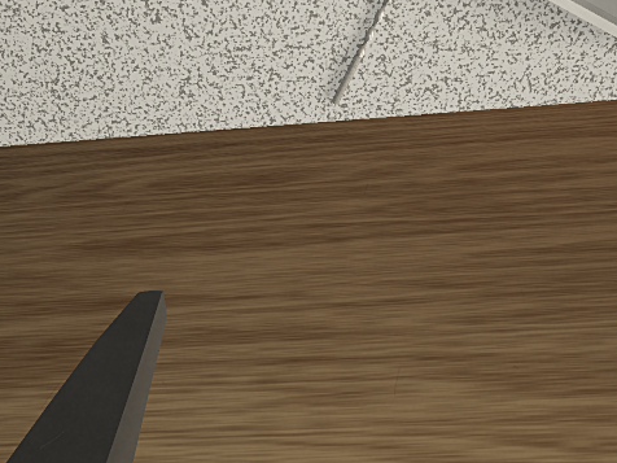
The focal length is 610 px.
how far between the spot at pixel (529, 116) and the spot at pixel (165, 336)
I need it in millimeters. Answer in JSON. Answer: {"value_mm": 698}
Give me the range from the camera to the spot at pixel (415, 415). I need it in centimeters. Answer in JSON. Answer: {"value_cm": 56.5}
